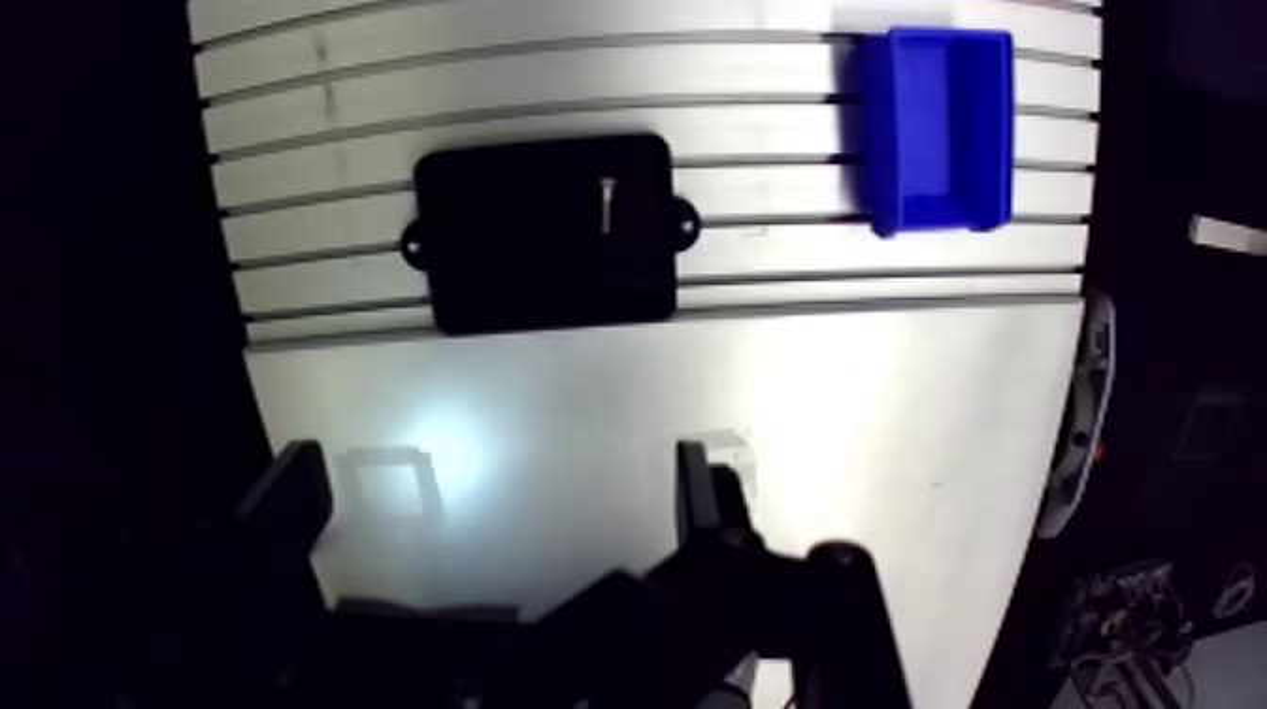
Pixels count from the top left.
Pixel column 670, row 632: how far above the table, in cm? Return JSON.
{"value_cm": 49.4}

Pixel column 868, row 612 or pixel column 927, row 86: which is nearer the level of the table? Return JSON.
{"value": "pixel column 927, row 86"}

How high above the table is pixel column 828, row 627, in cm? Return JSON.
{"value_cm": 49.3}

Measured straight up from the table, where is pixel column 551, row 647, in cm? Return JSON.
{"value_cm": 50.2}

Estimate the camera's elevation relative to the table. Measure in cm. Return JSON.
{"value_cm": 57.0}

